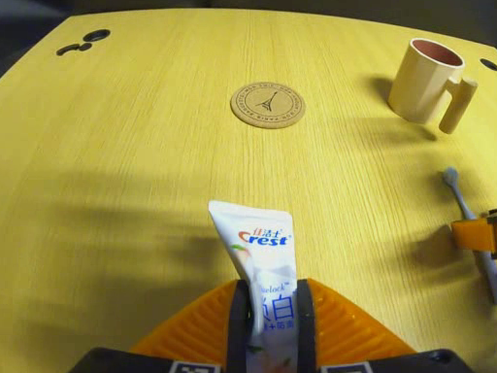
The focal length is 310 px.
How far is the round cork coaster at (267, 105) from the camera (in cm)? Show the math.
Actual span ≈ 9.4 cm
Edge pixels: (230, 105), (305, 105)
Span in pixels = 305 - 230 = 75 px
Depth = focal length * actual span / span in pixels = 310 * 9.4 / 75 = 38.9 cm
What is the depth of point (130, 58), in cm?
43.1
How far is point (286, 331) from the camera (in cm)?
10.6
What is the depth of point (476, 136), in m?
0.389
